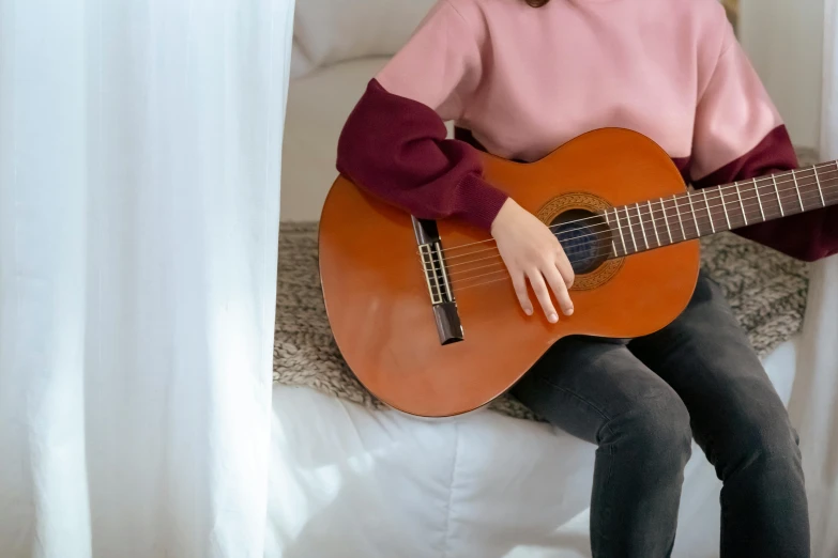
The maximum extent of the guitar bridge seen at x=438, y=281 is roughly 0.6 feet.
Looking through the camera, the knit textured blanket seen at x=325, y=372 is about 5.5 feet away.
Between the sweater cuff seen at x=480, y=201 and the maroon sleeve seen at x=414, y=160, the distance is 0.3 feet.
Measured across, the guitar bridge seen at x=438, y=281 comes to 0.1 feet.
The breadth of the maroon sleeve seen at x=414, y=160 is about 0.4 feet.
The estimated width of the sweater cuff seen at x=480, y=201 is 0.3 feet.
